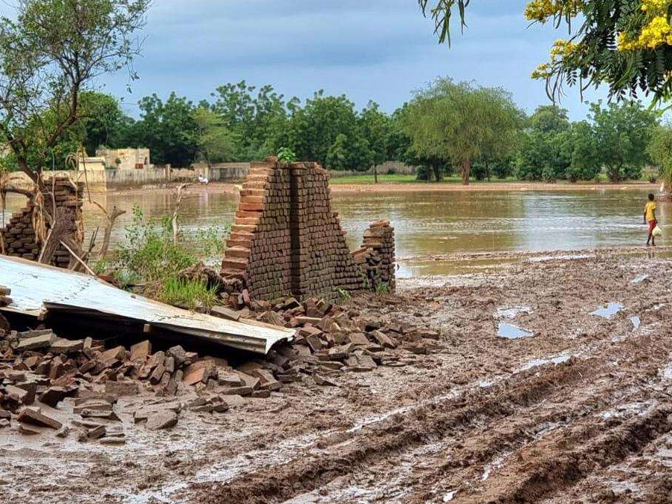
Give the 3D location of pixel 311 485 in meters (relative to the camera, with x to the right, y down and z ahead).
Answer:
(-0.17, 1.58, 7.22)

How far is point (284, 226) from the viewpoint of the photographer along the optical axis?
15235mm

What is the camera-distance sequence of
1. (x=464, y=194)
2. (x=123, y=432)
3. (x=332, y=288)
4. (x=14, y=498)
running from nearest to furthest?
(x=14, y=498) → (x=123, y=432) → (x=332, y=288) → (x=464, y=194)

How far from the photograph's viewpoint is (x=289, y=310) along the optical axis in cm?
1372

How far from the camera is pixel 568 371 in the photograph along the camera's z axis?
11299 mm

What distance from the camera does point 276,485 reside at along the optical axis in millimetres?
7078

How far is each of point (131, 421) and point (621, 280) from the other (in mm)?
14254

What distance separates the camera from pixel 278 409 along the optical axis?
9.77m

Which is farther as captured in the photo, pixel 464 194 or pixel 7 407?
pixel 464 194

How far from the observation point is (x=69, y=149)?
19.3m

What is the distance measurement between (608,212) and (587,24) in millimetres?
44148

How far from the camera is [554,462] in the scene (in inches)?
298

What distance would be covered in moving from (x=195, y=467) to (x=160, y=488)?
1.93 ft

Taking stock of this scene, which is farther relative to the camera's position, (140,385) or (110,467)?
(140,385)

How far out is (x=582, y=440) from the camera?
837cm

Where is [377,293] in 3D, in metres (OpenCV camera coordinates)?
(0.69, 0.69, 17.90)

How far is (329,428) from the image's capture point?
8929 mm

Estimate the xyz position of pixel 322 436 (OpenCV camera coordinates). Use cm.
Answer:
(-11, 149, 858)

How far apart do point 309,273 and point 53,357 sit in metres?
5.90

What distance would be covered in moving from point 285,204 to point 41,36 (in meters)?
6.49

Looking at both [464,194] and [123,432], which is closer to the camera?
[123,432]

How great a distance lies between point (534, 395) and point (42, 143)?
11.6 m

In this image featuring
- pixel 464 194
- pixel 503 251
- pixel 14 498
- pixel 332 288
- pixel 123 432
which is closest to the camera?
pixel 14 498
